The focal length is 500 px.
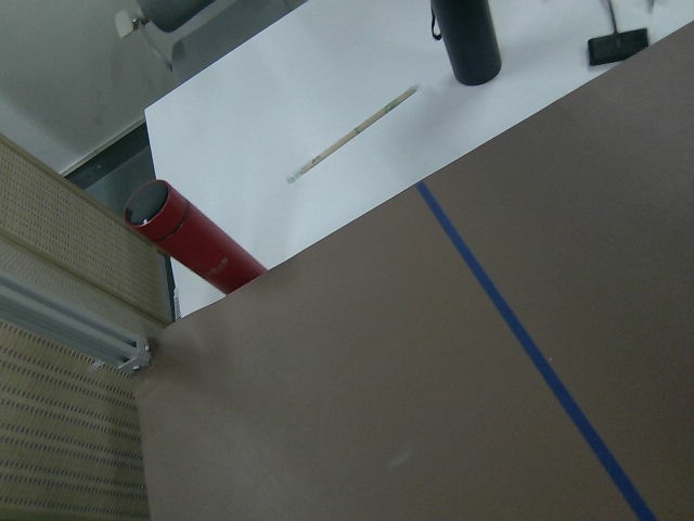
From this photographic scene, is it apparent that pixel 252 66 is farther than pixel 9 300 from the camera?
Yes

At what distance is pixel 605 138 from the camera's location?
0.495 metres

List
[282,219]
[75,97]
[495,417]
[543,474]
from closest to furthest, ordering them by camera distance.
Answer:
[543,474]
[495,417]
[282,219]
[75,97]

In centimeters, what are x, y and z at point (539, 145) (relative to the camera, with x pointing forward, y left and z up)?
(52.2, -19.9, 12.1)

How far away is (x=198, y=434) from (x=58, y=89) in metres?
2.079

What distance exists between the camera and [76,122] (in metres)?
2.199

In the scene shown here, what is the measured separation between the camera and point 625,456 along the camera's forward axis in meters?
0.365

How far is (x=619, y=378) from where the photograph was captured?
39.1cm

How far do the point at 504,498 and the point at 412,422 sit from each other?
9.3cm

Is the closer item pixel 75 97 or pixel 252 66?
pixel 252 66

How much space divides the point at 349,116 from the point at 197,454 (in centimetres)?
55.0

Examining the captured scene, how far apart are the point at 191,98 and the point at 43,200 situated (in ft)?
2.371

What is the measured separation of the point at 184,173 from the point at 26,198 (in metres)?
0.769

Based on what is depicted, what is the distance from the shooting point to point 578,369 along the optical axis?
0.405m

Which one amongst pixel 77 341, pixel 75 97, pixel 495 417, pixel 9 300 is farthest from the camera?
pixel 75 97

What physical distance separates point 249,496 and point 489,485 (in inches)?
8.63

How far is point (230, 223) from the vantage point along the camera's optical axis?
805 mm

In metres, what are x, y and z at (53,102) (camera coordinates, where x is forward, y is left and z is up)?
(2.110, 1.233, 0.672)

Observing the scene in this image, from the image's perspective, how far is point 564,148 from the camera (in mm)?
508

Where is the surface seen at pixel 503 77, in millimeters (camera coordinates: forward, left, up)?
(722, -225, 265)

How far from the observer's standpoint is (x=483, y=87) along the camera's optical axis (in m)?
0.728

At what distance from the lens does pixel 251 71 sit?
39.51 inches

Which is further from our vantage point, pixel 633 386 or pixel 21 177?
pixel 21 177
